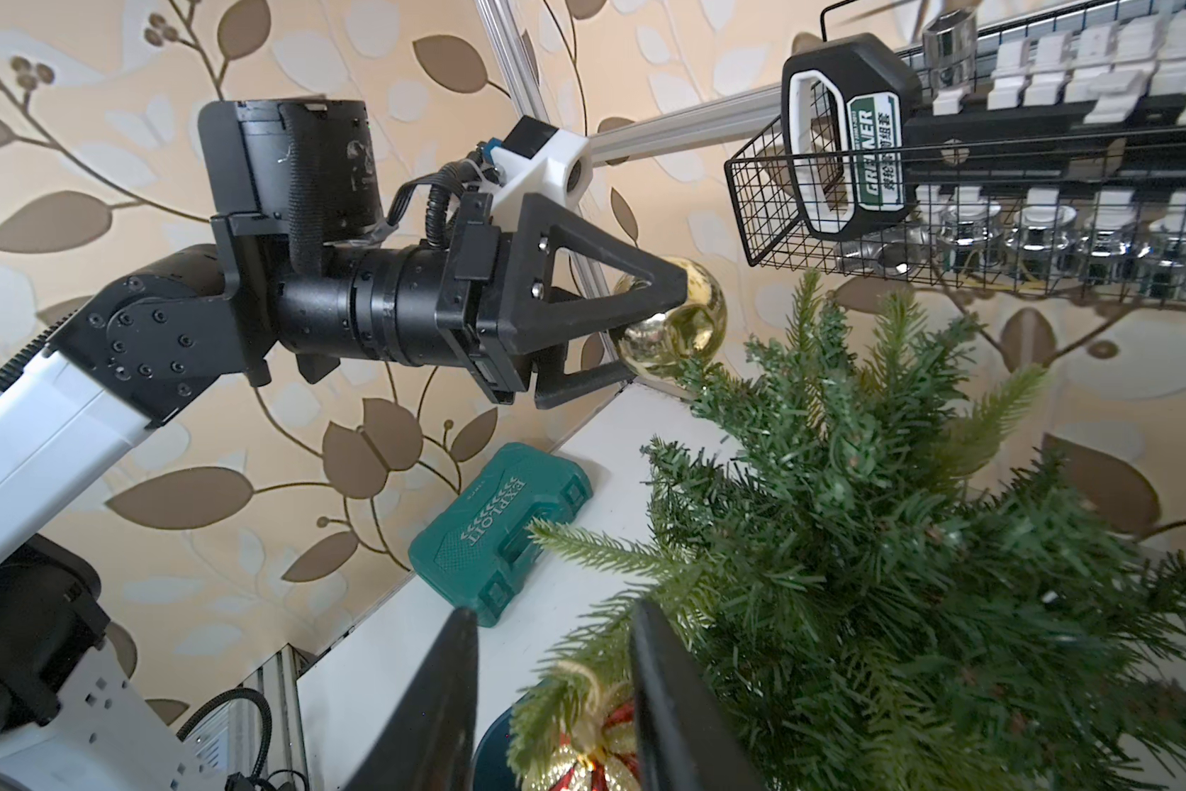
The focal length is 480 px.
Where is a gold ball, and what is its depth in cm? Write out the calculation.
Location: (685, 333)
Edges: (641, 374), (712, 276)
Apparent size = sqrt((712 - 641)^2 + (374 - 276)^2) = 121 px
Real size: about 5.6 cm
Distance from the camera = focal length * real size / apparent size = 480 * 5.6 / 121 = 22.2 cm
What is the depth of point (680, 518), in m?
0.24
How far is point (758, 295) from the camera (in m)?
0.64
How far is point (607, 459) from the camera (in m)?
0.80
